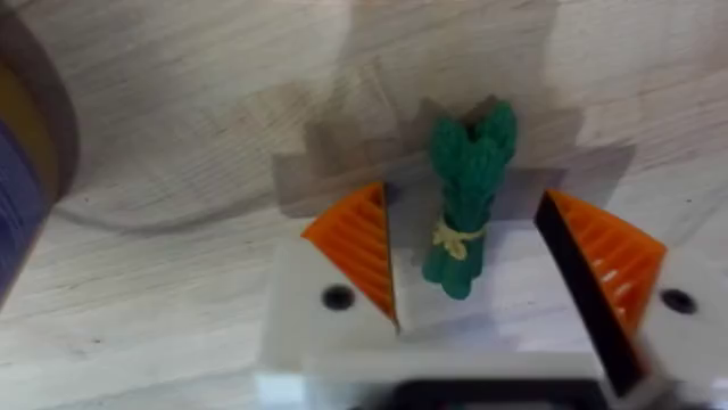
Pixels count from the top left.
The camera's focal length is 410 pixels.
Q1. Check whether the distance from the camera to the spot at pixel [528, 270] is below 0.16 meters.
A1. No

Q2. Give me the direct distance from the spot at pixel [584, 173] to the vegetable at [466, 195].
A2. 0.056 meters

Q3. Estimate the true distance between the spot at pixel [149, 376] and the spot at pixel [33, 279].
A3. 0.094 meters

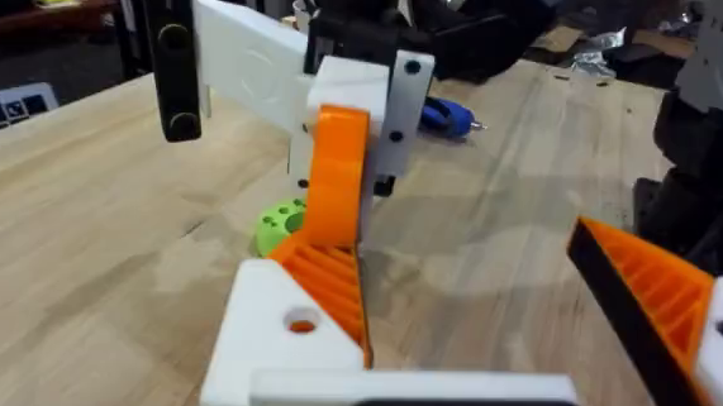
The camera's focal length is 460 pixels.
Q4. Check whether the distance from the camera to the screwdriver at [447, 119] is below 0.9 meters.
A4. Yes

Q5. Give me the direct distance from the spot at pixel [186, 233] to the screwdriver at [447, 119].
A5. 0.346 meters

Q6. Estimate the true distance between the spot at pixel [491, 114] and the spot at pixel [422, 356].
A6. 0.460 meters

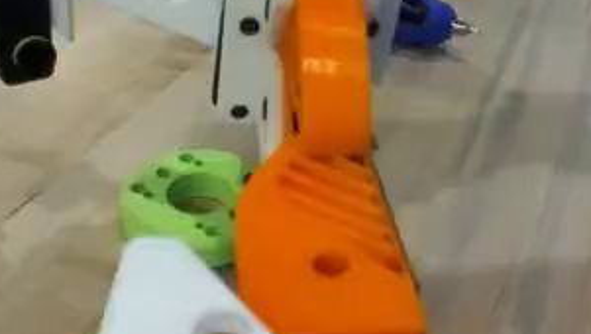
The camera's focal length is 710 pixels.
Q7. Check whether the distance from the camera to the bright green disc at [187, 197] is below 0.56 meters.
A7. Yes

Q8. Give me the direct distance from the spot at pixel [154, 132] to the bright green disc at [187, 197].
A8. 0.084 meters

Q9. Estimate the true distance between the spot at pixel [425, 291] and the spot at pixel [474, 12].
A9. 0.379 meters

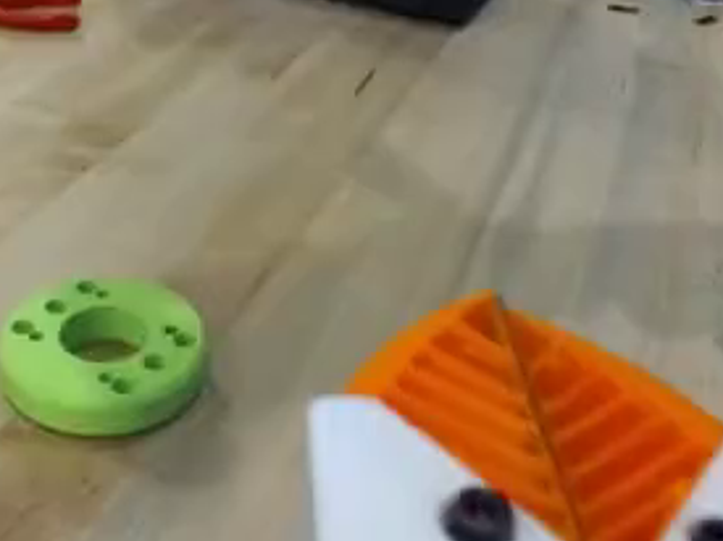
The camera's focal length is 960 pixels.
Q10. Check whether the distance from the camera to the spot at pixel [32, 145] is below 1.1 meters.
A10. Yes

Q11. Give me the direct distance from the spot at pixel [700, 235] to the spot at pixel [516, 93].
A11. 0.193 meters

Q12. Estimate the true distance between the spot at pixel [256, 308] and the spot at pixel [508, 292].
A12. 0.132 meters

